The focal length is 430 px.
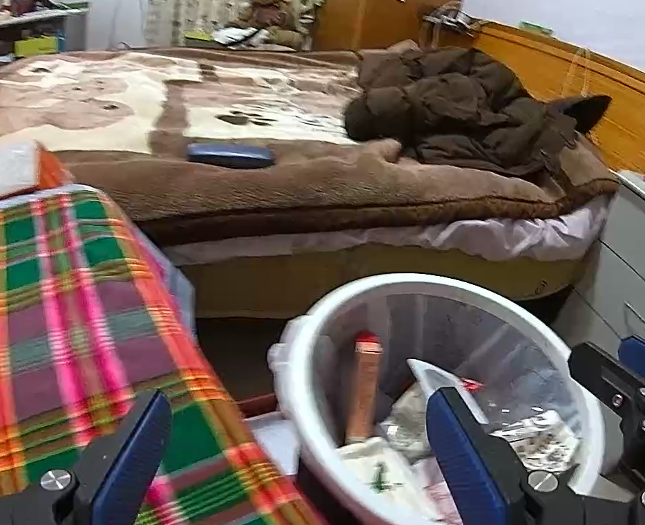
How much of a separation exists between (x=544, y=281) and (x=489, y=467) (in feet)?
2.87

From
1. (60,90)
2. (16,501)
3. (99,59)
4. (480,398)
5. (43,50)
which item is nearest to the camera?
(16,501)

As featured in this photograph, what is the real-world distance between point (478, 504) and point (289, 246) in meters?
0.55

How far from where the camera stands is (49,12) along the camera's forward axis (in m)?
1.63

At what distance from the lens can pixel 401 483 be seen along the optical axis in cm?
25.6

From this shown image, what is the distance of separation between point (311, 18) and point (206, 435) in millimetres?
2616

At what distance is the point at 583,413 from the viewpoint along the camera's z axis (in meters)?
0.27

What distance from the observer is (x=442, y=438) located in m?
0.10

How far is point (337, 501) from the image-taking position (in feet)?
0.68

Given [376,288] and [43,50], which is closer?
[376,288]

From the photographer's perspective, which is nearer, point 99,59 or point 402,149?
point 402,149

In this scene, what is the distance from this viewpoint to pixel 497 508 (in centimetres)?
6.8

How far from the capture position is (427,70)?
0.93 metres

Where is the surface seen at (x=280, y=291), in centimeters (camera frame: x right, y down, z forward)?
(-6.4, 4.5, 65.4)

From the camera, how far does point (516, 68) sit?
1.42 meters

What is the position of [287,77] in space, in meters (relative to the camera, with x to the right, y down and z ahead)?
(-0.110, -0.624, 1.340)

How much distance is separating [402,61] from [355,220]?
1.857 feet

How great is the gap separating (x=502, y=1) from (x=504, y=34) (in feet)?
0.81

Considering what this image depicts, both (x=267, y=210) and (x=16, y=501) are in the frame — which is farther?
(x=267, y=210)

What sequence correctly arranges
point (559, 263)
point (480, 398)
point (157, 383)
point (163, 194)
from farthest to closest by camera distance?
point (559, 263) → point (163, 194) → point (480, 398) → point (157, 383)

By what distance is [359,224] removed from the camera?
25.32 inches

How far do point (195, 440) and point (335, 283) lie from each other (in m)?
0.48

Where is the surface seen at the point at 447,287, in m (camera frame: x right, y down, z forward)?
(0.110, 0.021, 0.366)
